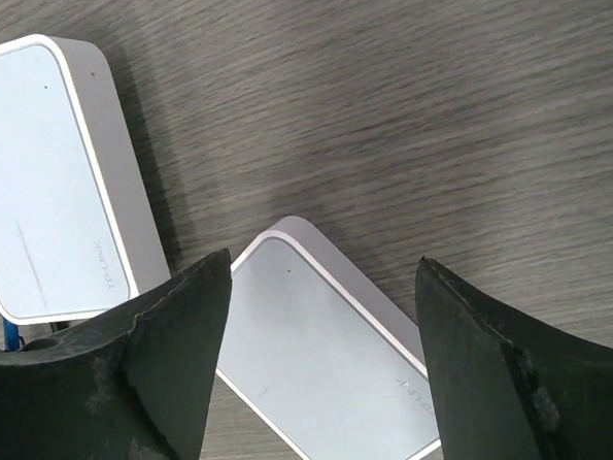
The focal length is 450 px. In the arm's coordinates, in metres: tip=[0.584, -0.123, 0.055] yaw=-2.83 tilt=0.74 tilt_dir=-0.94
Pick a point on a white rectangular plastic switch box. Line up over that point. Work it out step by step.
White rectangular plastic switch box: at (20, 108)
Where the gripper would land: (335, 247)
Offset right in the picture ≈ -0.109 m
Offset up in the picture ≈ 0.051 m
Picture right, in the arm's axes = (cos(yaw), sin(yaw)) = (cos(-2.83), sin(-2.83)) = (-0.952, -0.307)
Picture up, in the arm's axes = (-sin(yaw), cos(yaw)) = (0.307, -0.952)
Move = offset right × picture right + offset up × picture up = -0.109 × (-0.952, -0.307) + 0.051 × (0.307, -0.952) = (0.119, -0.015) m
New position = tip + move = (0.584, -0.123) + (0.119, -0.015) = (0.703, -0.138) m
Distance to move = √(0.119² + (-0.015)²) = 0.120 m
Lined up before moving (within 0.02 m)? 0.120 ≥ 0.02, so no
